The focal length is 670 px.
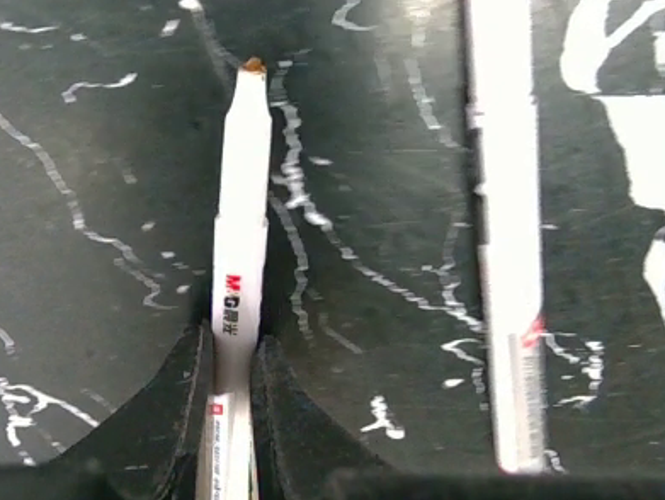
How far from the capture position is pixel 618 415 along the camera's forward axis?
16.7cm

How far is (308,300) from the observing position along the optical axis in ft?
0.467

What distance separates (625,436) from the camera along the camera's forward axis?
0.171m

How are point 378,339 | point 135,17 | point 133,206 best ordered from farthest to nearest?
point 378,339
point 133,206
point 135,17

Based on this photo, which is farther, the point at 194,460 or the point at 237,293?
the point at 237,293

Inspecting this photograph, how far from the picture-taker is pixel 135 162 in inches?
4.80

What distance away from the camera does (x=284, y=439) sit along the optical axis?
83mm

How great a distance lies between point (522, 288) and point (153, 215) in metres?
0.072

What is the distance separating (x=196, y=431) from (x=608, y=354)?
0.103 metres

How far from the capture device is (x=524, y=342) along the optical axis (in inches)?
5.47

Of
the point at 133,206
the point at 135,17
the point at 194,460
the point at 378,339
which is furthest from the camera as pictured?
the point at 378,339

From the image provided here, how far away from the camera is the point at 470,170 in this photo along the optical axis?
127 mm

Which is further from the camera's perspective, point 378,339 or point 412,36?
point 378,339

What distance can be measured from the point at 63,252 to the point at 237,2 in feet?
0.205

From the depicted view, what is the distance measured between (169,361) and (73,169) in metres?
0.041

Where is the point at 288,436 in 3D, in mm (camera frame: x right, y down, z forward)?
(-6, 24, 85)

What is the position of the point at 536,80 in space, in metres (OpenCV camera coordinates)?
(0.034, -0.028, 0.118)

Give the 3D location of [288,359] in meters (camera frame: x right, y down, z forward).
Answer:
(-0.010, 0.025, 0.152)

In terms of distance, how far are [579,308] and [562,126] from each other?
0.141 feet

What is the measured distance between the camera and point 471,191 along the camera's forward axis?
0.129m

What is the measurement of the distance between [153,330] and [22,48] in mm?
66

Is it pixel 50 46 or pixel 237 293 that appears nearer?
pixel 50 46

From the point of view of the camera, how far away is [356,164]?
4.92 inches
